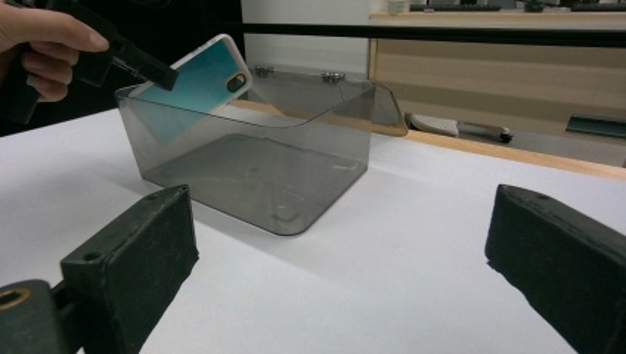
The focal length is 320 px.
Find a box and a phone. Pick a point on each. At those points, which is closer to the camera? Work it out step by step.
Box: pixel (270, 158), depth: about 23.7 cm
Phone: pixel (214, 80), depth: about 38.8 cm
Depths: 23.7 < 38.8
Closer to the camera: box
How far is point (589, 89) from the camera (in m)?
1.090
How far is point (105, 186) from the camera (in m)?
0.349
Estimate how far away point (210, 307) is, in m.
0.209
